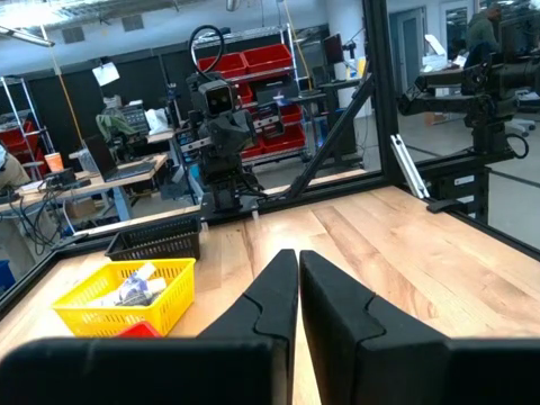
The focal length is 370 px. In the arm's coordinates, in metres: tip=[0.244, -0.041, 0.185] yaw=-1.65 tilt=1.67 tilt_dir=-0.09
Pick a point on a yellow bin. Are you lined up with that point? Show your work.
Yellow bin: at (90, 321)
Going straight down, the gripper lands: below the picture
Offset right in the picture ≈ -0.245 m
Offset up in the picture ≈ 0.273 m
Picture right, in the arm's axes = (cos(yaw), sin(yaw)) = (cos(-1.65), sin(-1.65)) = (-0.079, -0.997)
Picture up, in the arm's axes = (-sin(yaw), cos(yaw)) = (0.997, -0.079)
Move = offset right · picture right + offset up · picture up = -0.245 · (-0.079, -0.997) + 0.273 · (0.997, -0.079) = (0.292, 0.223) m
New position = tip + move = (0.244, -0.041) + (0.292, 0.223) = (0.536, 0.182) m
Distance to move = √(0.292² + 0.223²) = 0.367 m
Lined up (within 0.02 m)? 0.367 ≥ 0.02, so no
